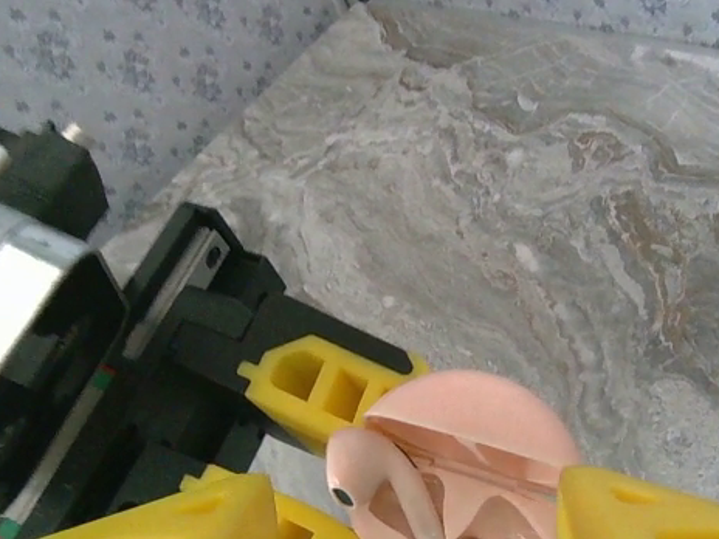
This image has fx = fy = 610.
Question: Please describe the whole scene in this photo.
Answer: A black robotic gripper with yellow fingertips is next to an open, rounded pink earbud case, with a pink stemmed earbud at its left side. More yellow gripper parts show along the bottom edge. Behind them is a grey and brown marbled surface, with floral-patterned wallpaper or fabric at the top.

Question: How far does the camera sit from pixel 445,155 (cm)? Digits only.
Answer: 55.5

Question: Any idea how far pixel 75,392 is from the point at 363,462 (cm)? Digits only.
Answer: 8.1

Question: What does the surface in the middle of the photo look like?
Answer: Grey and brown marbled stone pattern.

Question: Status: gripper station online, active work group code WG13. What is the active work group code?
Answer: The active work group code is WG13.

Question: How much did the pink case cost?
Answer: Can't tell from the photo.

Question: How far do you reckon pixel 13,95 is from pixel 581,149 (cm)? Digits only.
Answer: 54.7

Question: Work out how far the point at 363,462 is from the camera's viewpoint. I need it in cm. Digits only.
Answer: 12.0

